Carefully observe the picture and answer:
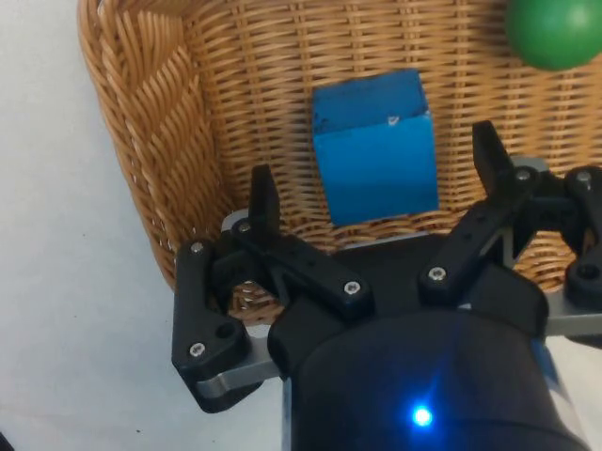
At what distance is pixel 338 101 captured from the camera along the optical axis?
25.7 centimetres

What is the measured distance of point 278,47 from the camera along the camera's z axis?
270 millimetres

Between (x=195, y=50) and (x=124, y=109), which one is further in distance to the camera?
(x=195, y=50)

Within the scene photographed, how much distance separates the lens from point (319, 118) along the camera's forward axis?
0.243 m

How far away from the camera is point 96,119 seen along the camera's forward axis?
310 mm

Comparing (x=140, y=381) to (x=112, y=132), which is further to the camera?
(x=140, y=381)

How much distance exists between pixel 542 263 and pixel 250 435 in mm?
302

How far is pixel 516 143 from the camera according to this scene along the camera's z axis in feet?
0.979

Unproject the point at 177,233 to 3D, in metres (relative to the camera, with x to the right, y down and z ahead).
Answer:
(-0.061, -0.001, 0.278)

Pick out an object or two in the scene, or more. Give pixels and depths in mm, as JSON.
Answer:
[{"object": "ball", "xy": [555, 28], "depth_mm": 223}, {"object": "cube", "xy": [375, 145], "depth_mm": 227}]

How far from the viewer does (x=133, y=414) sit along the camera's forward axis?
0.481 m

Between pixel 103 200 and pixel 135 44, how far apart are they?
0.448ft

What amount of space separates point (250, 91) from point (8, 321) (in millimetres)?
260

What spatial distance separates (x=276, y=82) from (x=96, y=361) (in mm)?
274

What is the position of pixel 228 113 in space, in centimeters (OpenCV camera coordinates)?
(-3.8, -6.2, 29.0)

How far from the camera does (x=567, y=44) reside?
0.226 meters

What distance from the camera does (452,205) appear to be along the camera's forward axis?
1.064 feet

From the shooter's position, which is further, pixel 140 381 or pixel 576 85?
pixel 140 381
